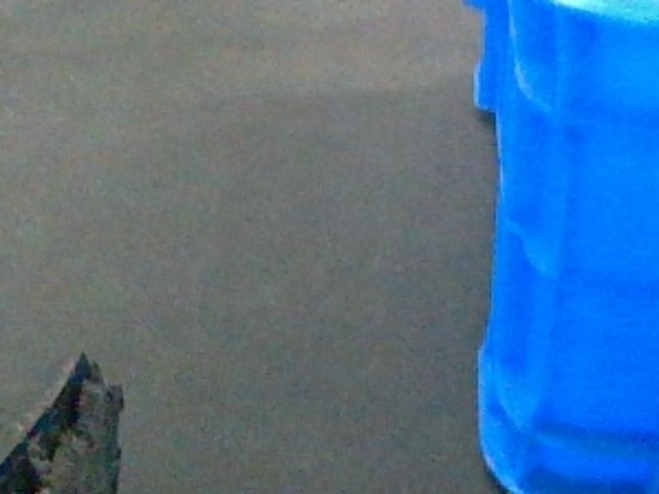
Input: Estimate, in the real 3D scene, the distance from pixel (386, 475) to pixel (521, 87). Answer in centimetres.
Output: 14.6 cm
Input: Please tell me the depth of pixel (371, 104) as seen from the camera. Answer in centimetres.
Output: 50.9 cm
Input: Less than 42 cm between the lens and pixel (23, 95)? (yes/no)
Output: no
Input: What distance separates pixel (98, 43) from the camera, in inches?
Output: 23.4 in
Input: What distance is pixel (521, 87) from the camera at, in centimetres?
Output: 20.9 cm
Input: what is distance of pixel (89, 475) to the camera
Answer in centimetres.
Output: 9.2 cm
